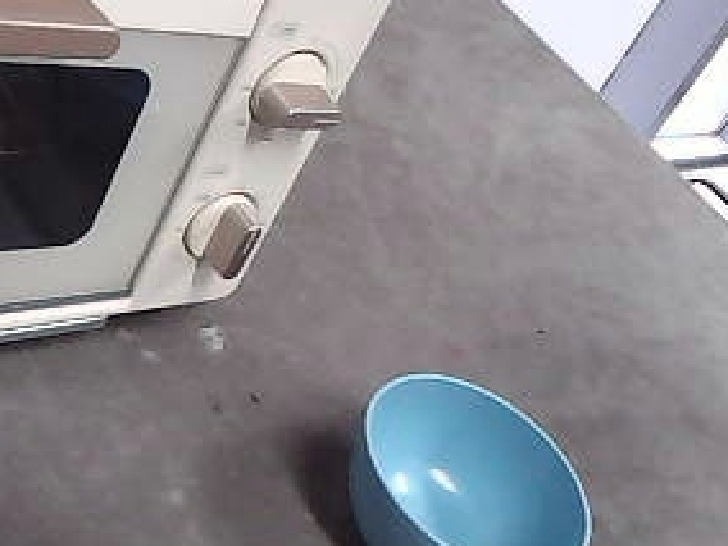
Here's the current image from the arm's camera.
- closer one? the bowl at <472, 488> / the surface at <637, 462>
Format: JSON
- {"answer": "bowl at <472, 488>"}
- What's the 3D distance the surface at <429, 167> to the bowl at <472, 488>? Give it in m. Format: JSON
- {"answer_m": 0.326}
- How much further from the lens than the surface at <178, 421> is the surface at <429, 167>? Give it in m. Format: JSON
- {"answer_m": 0.303}
